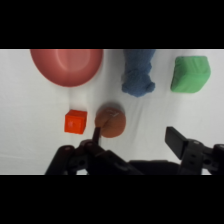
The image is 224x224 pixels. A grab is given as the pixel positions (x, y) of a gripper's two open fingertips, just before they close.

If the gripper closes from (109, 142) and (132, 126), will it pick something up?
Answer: No

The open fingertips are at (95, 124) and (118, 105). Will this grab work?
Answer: Yes

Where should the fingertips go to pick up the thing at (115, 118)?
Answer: [[101, 128], [125, 113]]

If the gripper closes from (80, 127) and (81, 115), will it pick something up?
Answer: No

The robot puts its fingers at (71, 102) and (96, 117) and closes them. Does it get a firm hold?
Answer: No

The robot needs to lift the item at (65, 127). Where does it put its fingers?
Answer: [[63, 120], [90, 121]]

